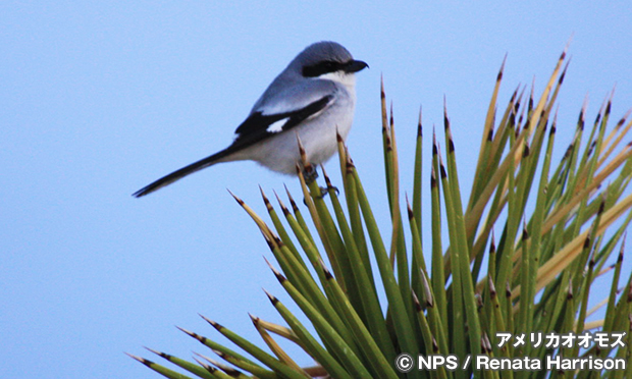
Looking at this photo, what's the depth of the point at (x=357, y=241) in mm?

517

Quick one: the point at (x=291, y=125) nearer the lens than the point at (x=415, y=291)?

No

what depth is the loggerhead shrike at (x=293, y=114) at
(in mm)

778

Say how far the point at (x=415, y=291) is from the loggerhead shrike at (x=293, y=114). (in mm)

291

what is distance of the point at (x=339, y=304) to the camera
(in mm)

494

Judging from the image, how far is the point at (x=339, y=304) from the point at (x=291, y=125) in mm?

295

